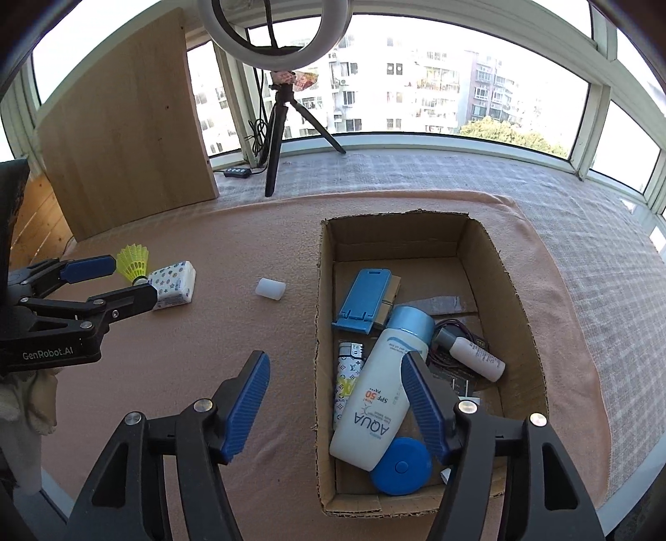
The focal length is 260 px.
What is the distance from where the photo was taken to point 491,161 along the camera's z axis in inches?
17.93

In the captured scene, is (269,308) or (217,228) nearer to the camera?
(269,308)

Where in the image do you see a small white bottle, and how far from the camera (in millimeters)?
[475, 354], 193 millimeters

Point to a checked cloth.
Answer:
(583,258)

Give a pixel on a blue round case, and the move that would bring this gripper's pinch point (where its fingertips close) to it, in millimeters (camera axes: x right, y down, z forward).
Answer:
(400, 466), offset (49, 98, 27)

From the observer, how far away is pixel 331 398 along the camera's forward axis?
0.197 m

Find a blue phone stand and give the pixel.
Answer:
(364, 300)

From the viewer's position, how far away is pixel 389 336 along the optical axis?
0.682 feet

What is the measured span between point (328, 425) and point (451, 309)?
0.548 ft

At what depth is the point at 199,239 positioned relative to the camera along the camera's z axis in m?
0.362

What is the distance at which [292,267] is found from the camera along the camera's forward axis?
0.307 m

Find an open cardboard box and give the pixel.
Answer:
[326,291]

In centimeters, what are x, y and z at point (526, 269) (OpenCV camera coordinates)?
(25.6, -2.7, 27.3)

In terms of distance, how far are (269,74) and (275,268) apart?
40.4 cm

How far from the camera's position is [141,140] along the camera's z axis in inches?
12.78

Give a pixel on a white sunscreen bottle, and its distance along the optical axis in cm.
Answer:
[375,408], 16.9 cm

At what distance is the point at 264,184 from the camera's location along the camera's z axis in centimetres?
44.0

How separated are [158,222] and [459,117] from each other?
2.280 ft

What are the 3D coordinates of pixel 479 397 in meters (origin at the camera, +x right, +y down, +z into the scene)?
(0.130, 0.098, 0.190)

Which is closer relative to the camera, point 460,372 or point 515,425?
point 515,425

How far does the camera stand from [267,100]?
399 millimetres

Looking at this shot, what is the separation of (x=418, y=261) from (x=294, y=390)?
0.195 m

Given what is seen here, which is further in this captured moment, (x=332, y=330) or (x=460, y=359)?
(x=332, y=330)
